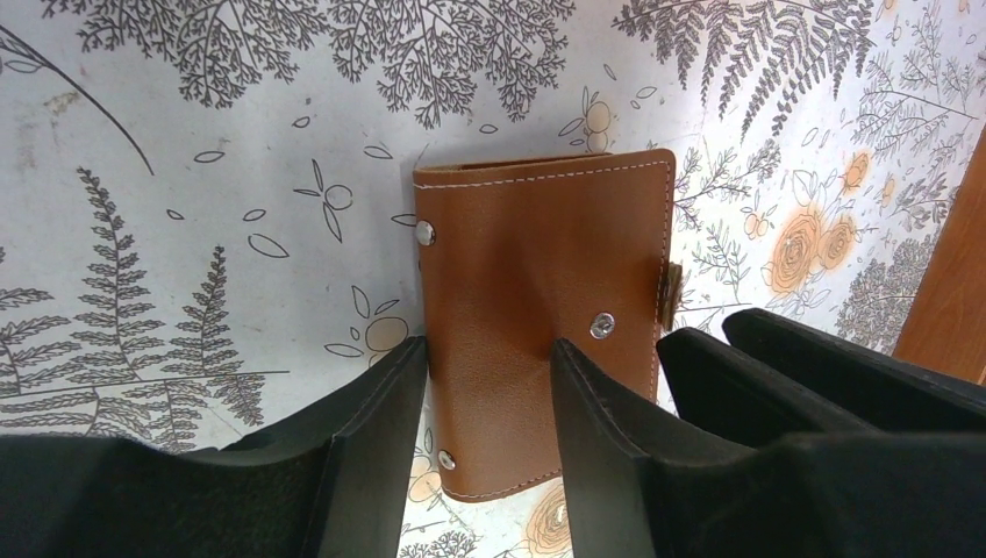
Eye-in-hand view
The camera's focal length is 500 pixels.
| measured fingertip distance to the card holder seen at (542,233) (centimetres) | 3.8 |
